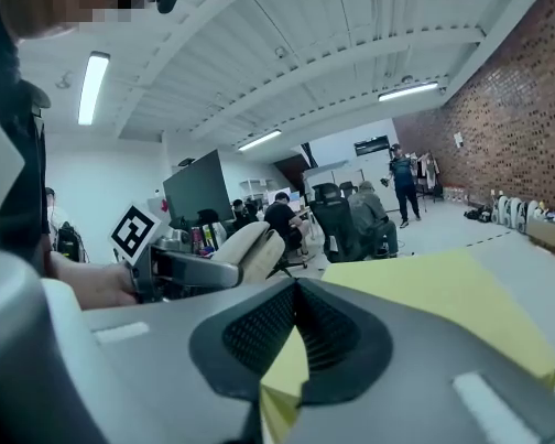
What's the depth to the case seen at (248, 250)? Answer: It's roughly 0.7 feet from the lens.
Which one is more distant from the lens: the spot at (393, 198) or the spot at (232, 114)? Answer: The farther one is the spot at (393, 198).
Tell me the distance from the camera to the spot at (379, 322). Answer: Close to 0.2 feet.
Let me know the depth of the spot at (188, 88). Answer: It's 6.0 feet away.
